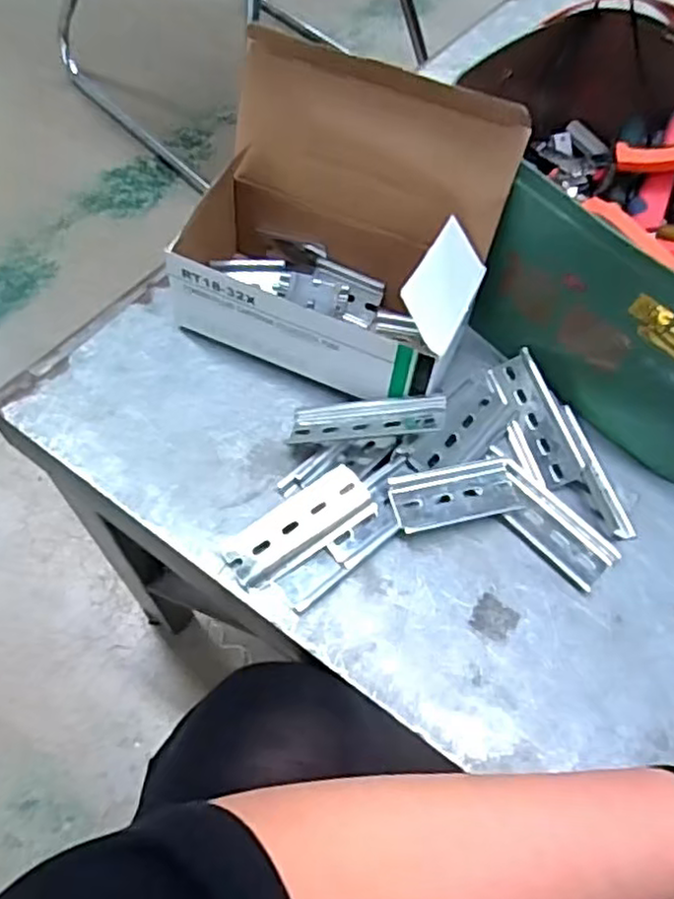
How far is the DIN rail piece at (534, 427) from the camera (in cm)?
46.1
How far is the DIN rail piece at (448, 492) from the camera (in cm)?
43.3
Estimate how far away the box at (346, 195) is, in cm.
44.4
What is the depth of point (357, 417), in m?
0.44
